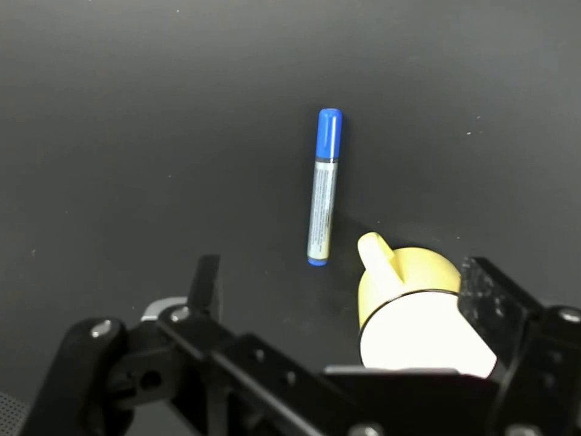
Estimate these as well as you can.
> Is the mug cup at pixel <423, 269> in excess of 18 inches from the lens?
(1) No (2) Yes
(1) No
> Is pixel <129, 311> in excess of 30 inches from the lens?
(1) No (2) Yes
(1) No
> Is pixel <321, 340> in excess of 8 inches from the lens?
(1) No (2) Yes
(2) Yes
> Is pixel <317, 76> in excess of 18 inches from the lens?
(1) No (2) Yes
(1) No
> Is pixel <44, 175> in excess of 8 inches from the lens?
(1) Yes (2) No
(1) Yes
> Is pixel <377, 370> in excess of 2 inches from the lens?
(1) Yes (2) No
(1) Yes
